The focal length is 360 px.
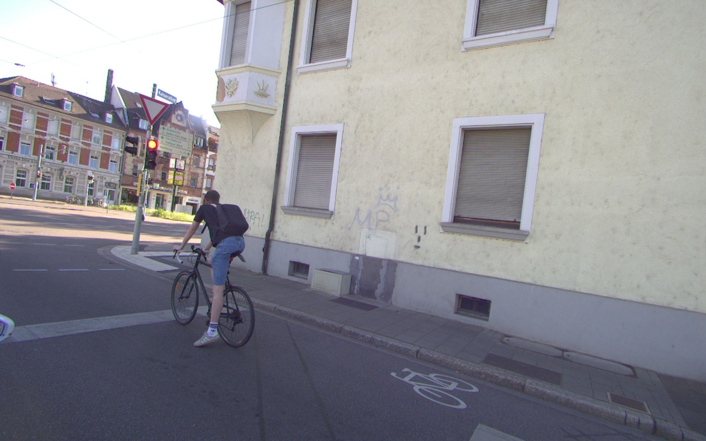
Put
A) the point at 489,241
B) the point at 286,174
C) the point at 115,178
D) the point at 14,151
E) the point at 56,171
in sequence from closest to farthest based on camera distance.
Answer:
the point at 489,241 → the point at 286,174 → the point at 14,151 → the point at 56,171 → the point at 115,178

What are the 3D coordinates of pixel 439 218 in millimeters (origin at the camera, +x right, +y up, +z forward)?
(1609, 224, 6904)

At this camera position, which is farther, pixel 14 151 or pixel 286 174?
pixel 14 151

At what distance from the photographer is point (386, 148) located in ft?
24.7

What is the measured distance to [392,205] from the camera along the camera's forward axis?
292 inches

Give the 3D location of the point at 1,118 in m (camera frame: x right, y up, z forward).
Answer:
(-41.80, 12.79, 42.94)

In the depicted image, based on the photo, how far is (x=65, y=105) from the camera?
4817cm

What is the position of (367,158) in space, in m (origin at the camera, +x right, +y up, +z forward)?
(0.28, 1.48, 7.74)

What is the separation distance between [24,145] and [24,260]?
170ft

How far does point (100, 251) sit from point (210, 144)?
62.5m

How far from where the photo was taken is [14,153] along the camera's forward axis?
145 ft

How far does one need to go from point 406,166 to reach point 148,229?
17.1 m

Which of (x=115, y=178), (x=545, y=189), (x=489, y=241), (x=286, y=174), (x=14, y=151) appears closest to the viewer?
(x=545, y=189)

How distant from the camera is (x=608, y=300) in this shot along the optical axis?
17.8 feet

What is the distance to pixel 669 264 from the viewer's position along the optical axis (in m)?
5.13

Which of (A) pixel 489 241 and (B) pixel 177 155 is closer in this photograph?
(A) pixel 489 241

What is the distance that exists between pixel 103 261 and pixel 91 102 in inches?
2328

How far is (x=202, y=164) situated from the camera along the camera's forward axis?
65.8 metres

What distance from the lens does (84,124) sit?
1966 inches

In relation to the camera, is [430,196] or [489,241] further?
[430,196]

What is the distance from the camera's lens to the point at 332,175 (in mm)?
8247

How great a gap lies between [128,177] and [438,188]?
6083 centimetres

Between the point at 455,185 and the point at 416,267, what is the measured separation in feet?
5.47
